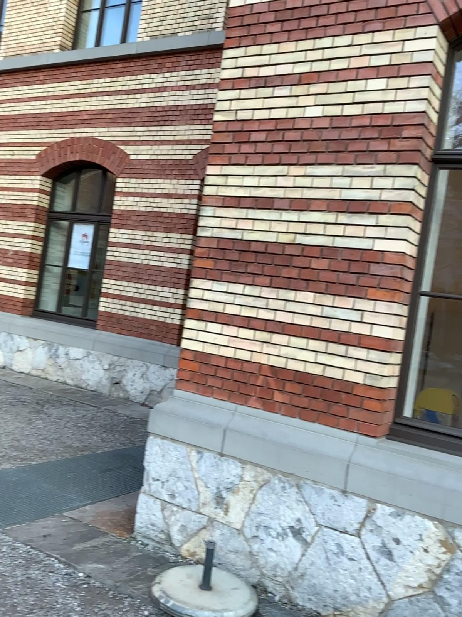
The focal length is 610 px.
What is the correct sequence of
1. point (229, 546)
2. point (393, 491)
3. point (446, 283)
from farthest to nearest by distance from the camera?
point (446, 283), point (229, 546), point (393, 491)

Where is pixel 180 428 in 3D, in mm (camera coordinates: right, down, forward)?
(-331, 777, 4001)

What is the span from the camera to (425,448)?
340 cm

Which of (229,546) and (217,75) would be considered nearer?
(229,546)

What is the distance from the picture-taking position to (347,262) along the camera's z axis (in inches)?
141

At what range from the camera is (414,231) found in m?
3.42

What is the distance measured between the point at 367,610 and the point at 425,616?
30 cm

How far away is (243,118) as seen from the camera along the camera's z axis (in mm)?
4068

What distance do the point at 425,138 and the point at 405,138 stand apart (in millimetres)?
116

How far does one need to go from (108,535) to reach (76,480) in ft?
3.59

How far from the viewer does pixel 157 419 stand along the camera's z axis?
4124mm

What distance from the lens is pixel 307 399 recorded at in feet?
12.1

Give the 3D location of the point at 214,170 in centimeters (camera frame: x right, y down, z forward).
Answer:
(-11, -94, 418)

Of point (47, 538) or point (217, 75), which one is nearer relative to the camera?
point (47, 538)

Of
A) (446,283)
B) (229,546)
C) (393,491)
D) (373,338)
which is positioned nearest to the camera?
(393,491)

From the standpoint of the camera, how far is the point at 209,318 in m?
4.08

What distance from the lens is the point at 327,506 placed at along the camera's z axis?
3.44 meters

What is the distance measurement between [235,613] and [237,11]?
12.2 feet

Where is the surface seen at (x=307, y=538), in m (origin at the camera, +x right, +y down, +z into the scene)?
(0.43, 1.31, 3.49)

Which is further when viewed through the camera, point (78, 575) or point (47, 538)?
point (47, 538)

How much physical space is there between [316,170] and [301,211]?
10.2 inches

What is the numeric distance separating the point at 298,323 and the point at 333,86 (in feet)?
4.80

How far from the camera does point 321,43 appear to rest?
12.4 feet
